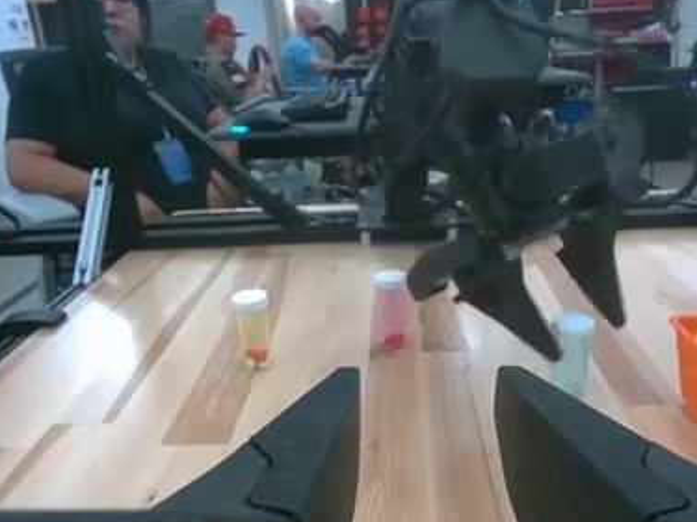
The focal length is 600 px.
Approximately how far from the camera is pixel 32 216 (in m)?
0.870

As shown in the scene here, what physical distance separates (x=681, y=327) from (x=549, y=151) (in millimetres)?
145

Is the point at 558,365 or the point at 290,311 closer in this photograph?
the point at 558,365

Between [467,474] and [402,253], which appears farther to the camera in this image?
[402,253]

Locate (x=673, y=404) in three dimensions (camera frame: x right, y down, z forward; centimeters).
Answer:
(22.2, 9.7, 39.6)

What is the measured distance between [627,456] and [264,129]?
1290mm

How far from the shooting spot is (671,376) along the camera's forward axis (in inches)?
16.82

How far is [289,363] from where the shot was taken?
48.7cm

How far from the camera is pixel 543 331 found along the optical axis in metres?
0.382

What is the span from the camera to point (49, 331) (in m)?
0.577

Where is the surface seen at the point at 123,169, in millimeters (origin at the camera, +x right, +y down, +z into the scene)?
(-275, -111, 752)

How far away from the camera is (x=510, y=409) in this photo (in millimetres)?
94

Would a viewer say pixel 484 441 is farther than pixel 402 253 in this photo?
No

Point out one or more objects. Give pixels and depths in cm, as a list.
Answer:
- person [145,125]: 74.6 cm

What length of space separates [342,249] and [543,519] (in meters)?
0.665

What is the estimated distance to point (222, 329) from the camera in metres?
0.556

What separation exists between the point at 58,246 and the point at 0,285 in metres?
2.643

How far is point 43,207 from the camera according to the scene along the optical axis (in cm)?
89.0
